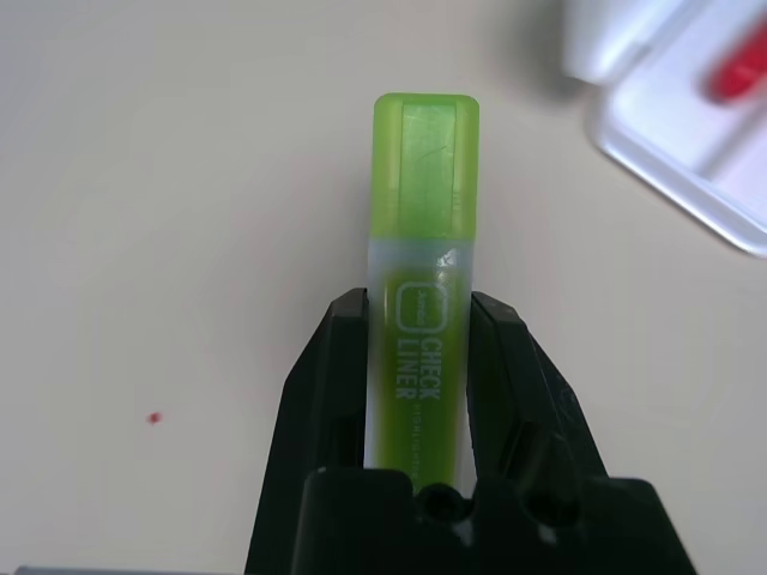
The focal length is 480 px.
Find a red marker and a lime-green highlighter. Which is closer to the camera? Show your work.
Red marker: at (741, 72), depth ≈ 16.5 cm
Lime-green highlighter: at (424, 132), depth ≈ 10.3 cm
Depths: 10.3 < 16.5
Closer to the camera: lime-green highlighter
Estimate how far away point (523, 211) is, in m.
0.179
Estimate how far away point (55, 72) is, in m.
0.226
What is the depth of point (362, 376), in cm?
8.5
